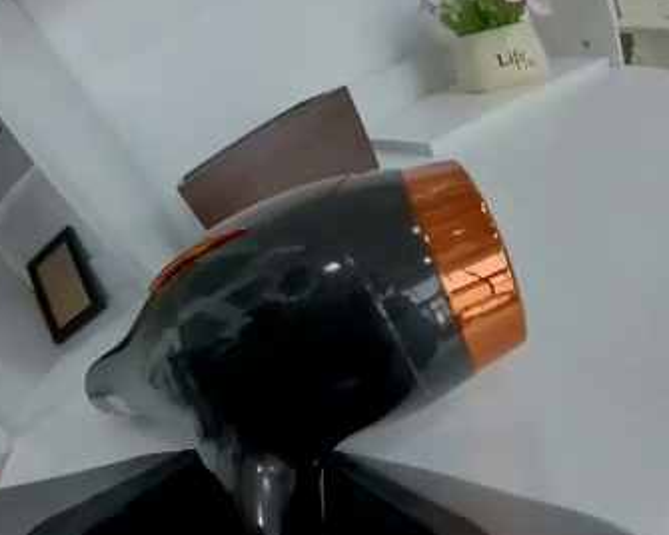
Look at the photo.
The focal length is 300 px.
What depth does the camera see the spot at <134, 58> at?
325 mm

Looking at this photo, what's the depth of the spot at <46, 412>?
214 mm

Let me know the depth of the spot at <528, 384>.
111 mm

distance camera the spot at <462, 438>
104 mm

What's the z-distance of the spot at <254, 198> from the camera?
295 mm

